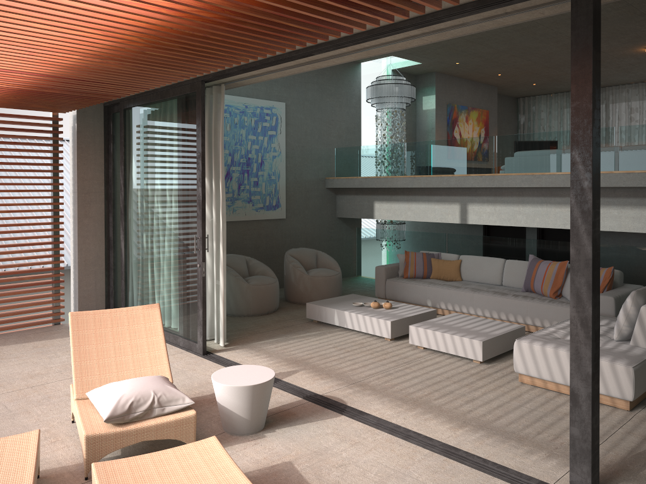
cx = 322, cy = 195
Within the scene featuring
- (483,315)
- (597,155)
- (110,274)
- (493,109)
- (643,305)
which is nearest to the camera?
(597,155)

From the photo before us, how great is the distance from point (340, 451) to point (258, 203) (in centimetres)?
603

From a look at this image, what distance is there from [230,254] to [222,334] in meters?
2.22

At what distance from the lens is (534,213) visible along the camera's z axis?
794cm

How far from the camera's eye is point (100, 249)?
7.65m

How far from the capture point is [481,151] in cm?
844

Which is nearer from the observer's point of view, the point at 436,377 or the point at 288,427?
the point at 288,427

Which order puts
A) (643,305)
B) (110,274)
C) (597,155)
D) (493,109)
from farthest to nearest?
(493,109) → (110,274) → (643,305) → (597,155)

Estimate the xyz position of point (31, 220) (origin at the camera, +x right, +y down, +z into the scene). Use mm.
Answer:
(-5850, 503, 11202)

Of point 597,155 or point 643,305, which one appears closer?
point 597,155

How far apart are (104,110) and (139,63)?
141 inches

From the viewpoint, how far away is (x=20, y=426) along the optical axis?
420cm

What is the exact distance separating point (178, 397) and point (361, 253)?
7.49 metres

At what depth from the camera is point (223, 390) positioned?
13.1ft

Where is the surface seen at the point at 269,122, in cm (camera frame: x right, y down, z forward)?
(-92, -126, 962)

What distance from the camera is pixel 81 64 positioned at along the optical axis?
175 inches

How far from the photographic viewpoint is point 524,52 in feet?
34.3

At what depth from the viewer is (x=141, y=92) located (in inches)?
269

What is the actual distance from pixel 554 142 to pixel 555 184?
0.61 m

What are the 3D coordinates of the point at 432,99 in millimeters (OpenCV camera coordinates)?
(2401, -2108, 12230)

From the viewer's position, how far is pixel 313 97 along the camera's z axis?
1038 cm

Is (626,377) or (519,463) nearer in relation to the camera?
(519,463)

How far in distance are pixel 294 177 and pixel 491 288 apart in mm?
4064
